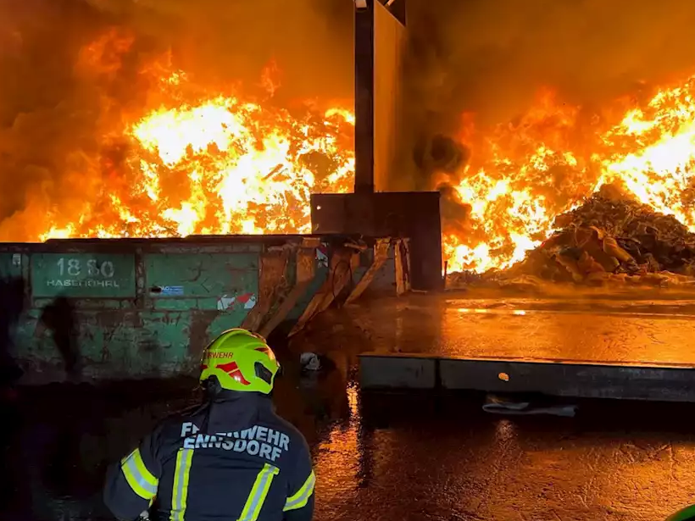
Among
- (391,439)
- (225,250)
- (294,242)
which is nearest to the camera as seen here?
(391,439)

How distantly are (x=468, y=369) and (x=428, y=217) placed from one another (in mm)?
9500

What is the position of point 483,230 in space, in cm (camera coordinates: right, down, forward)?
(347, -78, 1857)

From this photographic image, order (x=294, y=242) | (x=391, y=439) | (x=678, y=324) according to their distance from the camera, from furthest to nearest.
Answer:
(x=678, y=324)
(x=294, y=242)
(x=391, y=439)

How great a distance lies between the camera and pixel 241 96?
19327mm

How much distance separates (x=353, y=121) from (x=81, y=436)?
15015mm

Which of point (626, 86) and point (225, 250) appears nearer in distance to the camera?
point (225, 250)

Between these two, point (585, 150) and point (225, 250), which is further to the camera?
point (585, 150)

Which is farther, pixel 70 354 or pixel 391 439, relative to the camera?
pixel 70 354

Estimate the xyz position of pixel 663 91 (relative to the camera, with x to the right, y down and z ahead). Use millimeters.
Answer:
(8077, -4313, 18503)

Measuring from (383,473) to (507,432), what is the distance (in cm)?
132

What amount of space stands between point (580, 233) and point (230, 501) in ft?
54.7

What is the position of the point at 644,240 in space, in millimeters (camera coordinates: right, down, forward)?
(7517, -514, 18328)

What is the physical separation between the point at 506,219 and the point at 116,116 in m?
10.5

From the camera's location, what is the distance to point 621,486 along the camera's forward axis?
436cm

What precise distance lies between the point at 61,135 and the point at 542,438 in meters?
17.6

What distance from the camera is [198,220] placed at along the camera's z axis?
18909 millimetres

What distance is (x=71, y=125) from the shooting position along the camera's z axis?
1960 centimetres

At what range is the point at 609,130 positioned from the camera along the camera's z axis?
61.9ft

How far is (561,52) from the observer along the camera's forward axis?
19.3 metres

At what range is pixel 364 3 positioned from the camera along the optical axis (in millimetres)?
16363

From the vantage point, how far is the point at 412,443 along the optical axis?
528cm

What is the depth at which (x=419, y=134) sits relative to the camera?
2096cm
